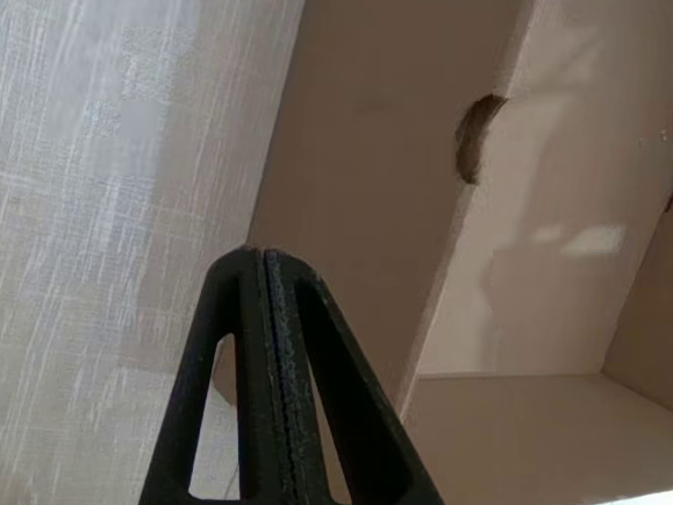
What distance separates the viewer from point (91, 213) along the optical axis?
0.295 metres

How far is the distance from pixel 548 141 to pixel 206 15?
213 millimetres

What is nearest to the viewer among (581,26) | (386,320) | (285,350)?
(285,350)

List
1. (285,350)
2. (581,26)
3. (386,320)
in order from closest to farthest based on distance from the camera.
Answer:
(285,350), (386,320), (581,26)

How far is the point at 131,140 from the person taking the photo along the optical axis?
0.297 m

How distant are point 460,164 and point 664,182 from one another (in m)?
0.298

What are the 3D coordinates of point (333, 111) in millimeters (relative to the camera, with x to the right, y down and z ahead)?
(-3, -55, 304)

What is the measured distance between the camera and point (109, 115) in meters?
0.289

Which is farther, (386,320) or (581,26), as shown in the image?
(581,26)

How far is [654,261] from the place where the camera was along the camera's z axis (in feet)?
1.685

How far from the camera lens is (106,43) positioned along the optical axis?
0.920ft

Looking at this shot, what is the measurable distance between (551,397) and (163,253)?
0.260 metres

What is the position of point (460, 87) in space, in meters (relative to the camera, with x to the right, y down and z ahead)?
(0.037, -0.051, 0.255)

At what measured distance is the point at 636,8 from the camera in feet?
1.441

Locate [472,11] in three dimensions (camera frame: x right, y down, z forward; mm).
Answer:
(41, -75, 255)

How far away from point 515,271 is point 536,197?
0.140ft

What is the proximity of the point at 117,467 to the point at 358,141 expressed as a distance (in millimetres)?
185

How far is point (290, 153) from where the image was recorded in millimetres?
324

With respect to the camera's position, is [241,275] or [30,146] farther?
[30,146]

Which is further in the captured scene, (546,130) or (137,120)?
(546,130)

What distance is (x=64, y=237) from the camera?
292 mm

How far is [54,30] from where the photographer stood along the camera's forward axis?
26.7 centimetres

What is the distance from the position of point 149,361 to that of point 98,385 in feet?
0.084
